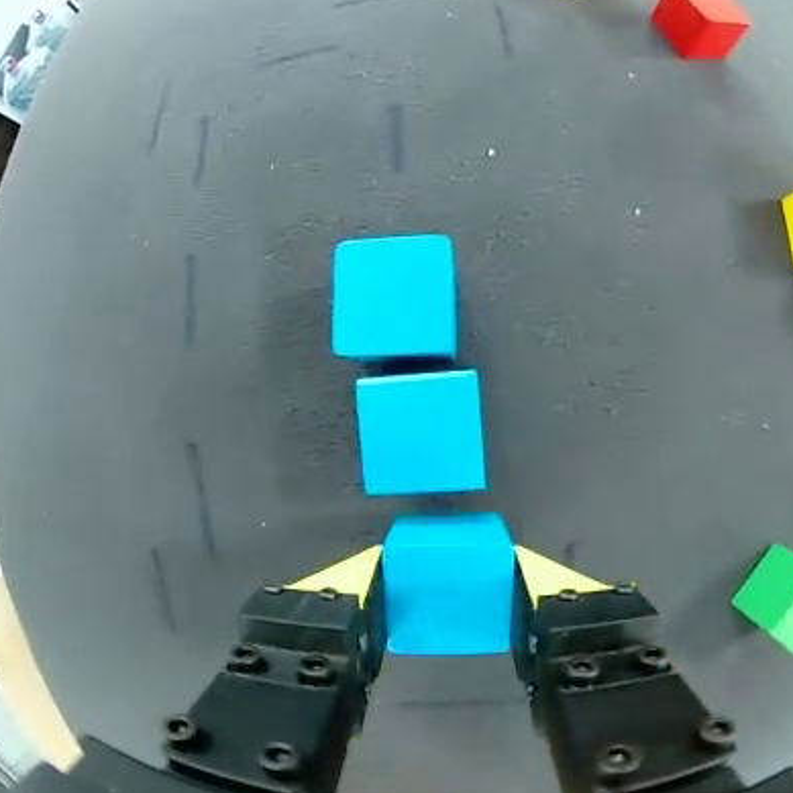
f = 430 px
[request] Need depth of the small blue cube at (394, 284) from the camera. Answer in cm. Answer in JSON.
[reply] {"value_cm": 10.4}
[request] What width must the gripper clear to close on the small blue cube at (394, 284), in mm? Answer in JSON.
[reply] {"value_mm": 30}
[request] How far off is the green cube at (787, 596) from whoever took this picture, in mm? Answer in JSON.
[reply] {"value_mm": 102}
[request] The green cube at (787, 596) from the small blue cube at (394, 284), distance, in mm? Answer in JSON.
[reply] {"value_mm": 166}
